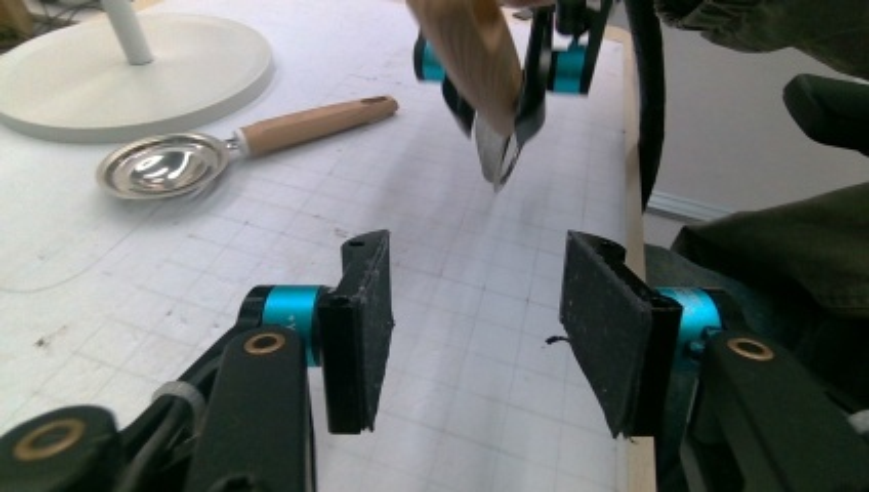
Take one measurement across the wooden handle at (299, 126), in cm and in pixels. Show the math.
Actual size ≈ 11.1 cm
Endpoints: (245, 142), (391, 100)
Size in pixels = √((391 - 245)² + (142 - 100)²) = 152 px
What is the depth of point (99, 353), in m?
0.196
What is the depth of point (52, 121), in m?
0.297
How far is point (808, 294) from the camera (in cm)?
29.4
